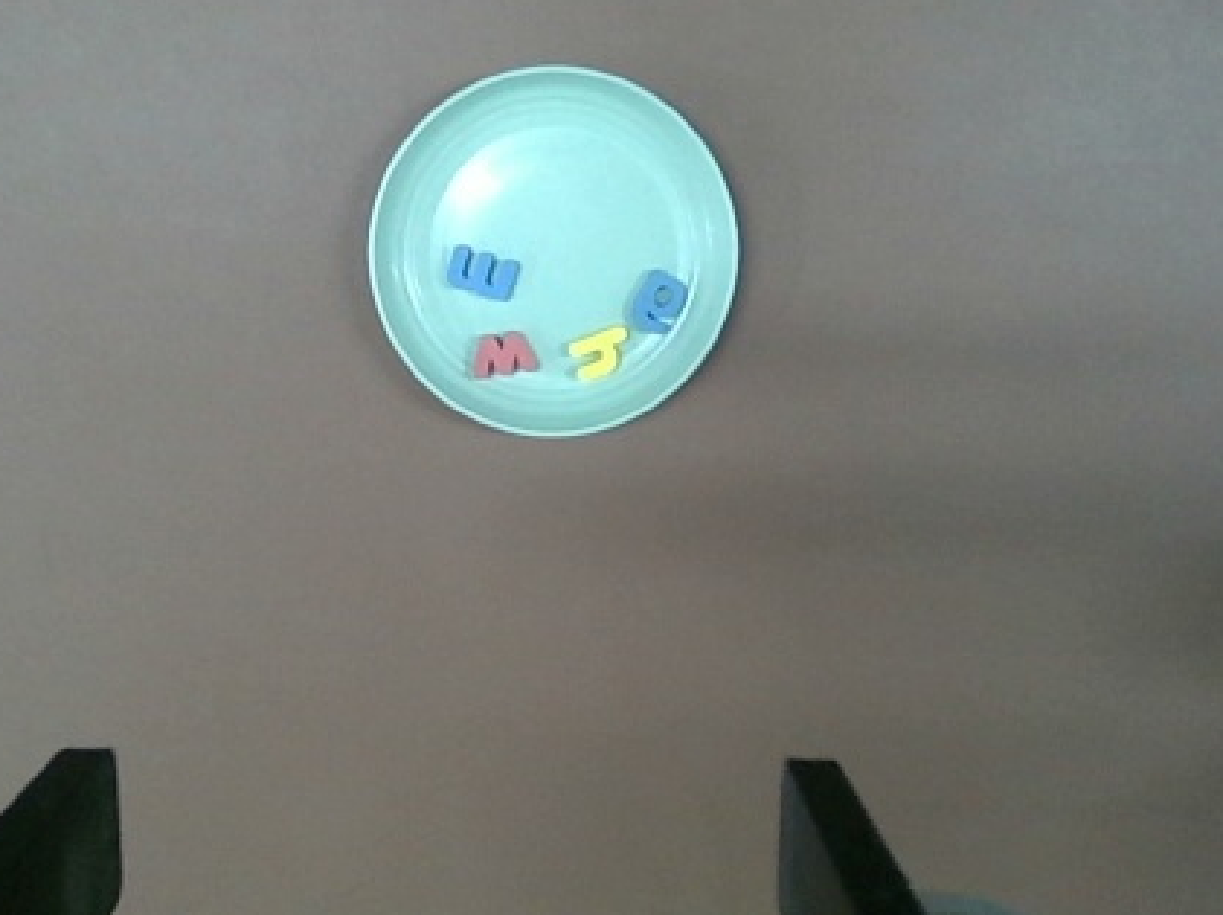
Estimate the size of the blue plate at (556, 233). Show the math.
Real span ≈ 19.7 cm
Edge pixels: (553, 68), (553, 434)
Span in the image = 434 - 68 = 366 px
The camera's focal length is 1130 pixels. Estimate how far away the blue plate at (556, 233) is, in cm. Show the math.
Distance = focal length × real span / span in the image = 1130 × 19.7 / 366 = 60.8 cm
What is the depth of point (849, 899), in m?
0.12
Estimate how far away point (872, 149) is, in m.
0.62
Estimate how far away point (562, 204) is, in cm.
62.2
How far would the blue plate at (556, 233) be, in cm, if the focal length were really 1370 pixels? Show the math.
Distance = focal length × real span / span in the image = 1370 × 19.7 / 366 = 73.7 cm
